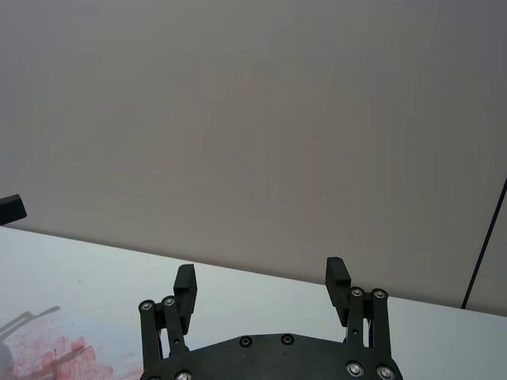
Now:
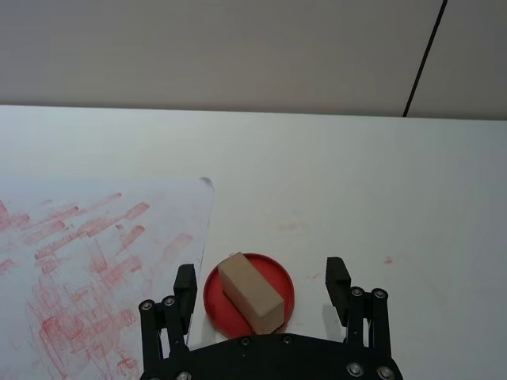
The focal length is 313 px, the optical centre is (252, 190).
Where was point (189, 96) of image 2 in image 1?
[260, 262]
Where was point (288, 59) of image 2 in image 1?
[352, 246]
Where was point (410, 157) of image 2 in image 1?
[476, 362]
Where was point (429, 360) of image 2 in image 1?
out of view
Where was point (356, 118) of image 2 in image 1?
[414, 304]
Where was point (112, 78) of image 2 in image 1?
[198, 239]
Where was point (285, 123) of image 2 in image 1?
hidden
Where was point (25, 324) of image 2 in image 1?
out of view
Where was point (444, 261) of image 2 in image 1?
out of view
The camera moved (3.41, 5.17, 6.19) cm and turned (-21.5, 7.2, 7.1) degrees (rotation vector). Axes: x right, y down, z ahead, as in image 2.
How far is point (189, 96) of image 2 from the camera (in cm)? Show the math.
Same point in image 1: (260, 262)
Lens distortion: small
With the camera's turn undone = (260, 262) rotated by (21.5, -7.2, -7.1) degrees = (222, 144)
Disparity in y = 144 - 96 = 48 px
Pixels from centre = 144 - 190 = -46 px
Depth = (focal length × move down - pixels from centre × move ahead) / disparity = (313 × 5.17 - (-46) × 6.19) / 48 = (1618.21 - (-284.74)) / 48 = 1902.95 / 48 = 39.6 cm
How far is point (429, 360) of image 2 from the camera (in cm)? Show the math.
Same point in image 1: out of view, so can't triangulate
Estimated depth ≈ 18.9 cm
